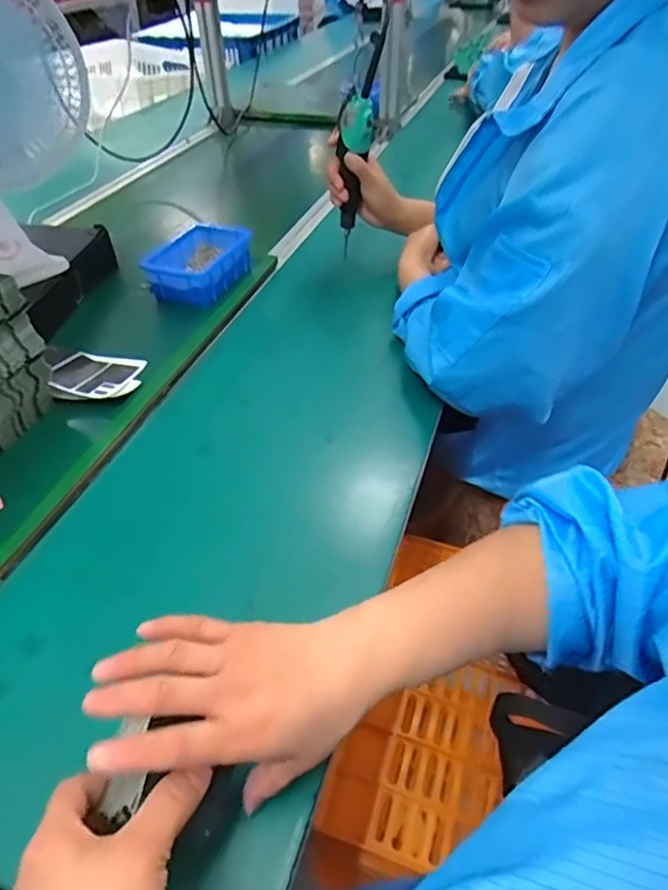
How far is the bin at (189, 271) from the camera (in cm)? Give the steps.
Edge pixels: (140, 265), (251, 265)
Real span: about 15.5 cm
Span in pixels = 251 - 140 = 111 px
Focal length: about 570 px
Depth = focal length * real span / span in pixels = 570 * 15.5 / 111 = 79.6 cm
